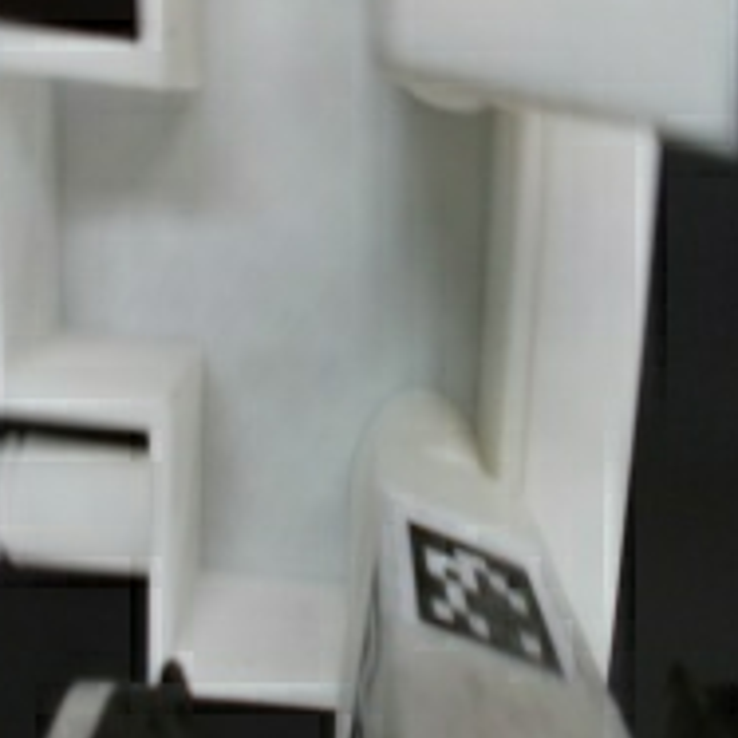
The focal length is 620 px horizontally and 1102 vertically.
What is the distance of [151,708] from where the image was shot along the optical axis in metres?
0.082

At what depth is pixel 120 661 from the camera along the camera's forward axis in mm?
154

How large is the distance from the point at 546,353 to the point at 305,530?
0.063 meters

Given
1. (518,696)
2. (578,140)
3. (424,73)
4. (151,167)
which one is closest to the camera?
(424,73)

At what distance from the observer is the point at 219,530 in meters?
0.149

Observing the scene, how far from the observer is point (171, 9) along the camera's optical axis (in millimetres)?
119

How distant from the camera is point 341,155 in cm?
13.8

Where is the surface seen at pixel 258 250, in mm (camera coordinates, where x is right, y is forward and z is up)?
(-25, 141, 15)

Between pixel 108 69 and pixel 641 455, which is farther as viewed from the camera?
pixel 641 455

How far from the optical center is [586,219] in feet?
0.372

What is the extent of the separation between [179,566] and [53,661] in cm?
4.9

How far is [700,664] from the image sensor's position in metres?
0.157

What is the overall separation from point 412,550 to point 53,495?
82mm

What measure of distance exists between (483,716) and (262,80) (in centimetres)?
9.4

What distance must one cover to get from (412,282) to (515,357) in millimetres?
31

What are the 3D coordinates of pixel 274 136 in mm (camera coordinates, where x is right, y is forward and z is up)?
(-21, 137, 29)

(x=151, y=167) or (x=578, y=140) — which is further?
(x=151, y=167)

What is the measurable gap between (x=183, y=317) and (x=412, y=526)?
0.223 ft

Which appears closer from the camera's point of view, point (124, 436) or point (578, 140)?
point (578, 140)

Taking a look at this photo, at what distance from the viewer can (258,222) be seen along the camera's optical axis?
0.459 feet

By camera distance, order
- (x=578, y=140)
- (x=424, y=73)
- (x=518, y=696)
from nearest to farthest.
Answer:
(x=424, y=73)
(x=518, y=696)
(x=578, y=140)

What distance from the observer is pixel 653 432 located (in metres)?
0.148

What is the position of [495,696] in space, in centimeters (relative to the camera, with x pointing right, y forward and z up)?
(1.5, 7.5, -2.2)
